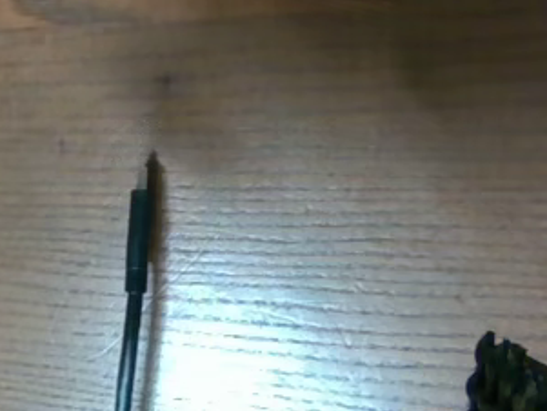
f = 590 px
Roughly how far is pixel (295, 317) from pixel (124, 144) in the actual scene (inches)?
Approximately 2.8 inches
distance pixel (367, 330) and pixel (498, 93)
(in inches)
Approximately 2.8 inches
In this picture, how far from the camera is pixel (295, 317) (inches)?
Approximately 6.9 inches
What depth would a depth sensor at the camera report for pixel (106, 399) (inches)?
Approximately 7.2 inches
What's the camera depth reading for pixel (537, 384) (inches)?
Approximately 3.5 inches
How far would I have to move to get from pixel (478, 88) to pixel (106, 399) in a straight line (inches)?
Approximately 5.6 inches
